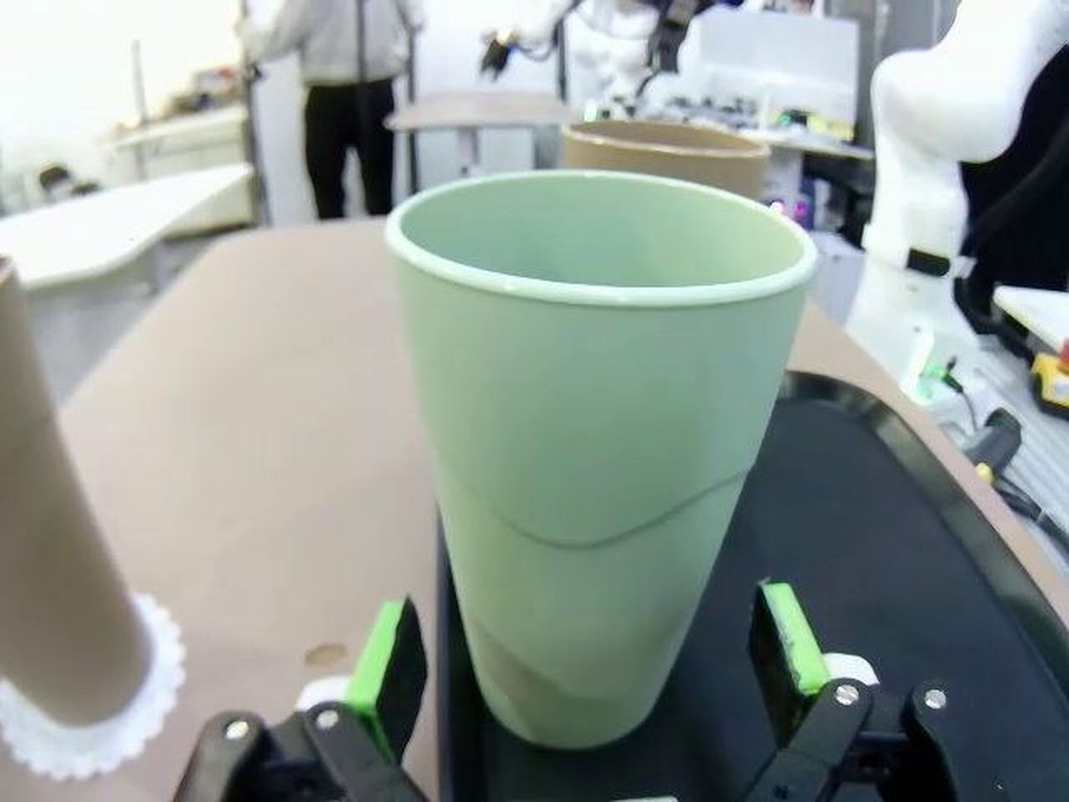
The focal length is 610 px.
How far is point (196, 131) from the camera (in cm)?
280.2
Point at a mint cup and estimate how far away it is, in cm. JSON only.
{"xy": [603, 318], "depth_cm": 8.4}
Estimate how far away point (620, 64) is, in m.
1.762
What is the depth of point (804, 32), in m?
1.585
